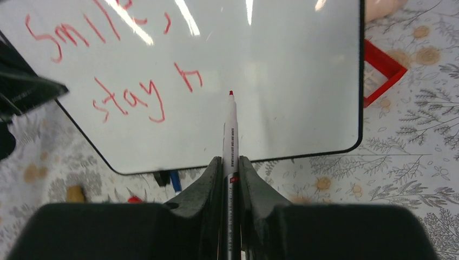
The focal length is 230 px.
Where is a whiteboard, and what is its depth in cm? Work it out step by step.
Pixel: (267, 49)
Endpoints: (67, 86), (361, 86)
Size in pixels = 361 - 67 = 294 px
True size ≈ 39.2 cm
Depth = focal length × true size / size in pixels = 230 × 39.2 / 294 = 30.7 cm
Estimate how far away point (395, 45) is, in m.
0.348
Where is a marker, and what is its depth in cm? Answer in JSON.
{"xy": [230, 238], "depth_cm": 9.3}
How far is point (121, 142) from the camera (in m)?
0.379
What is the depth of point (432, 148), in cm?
30.9
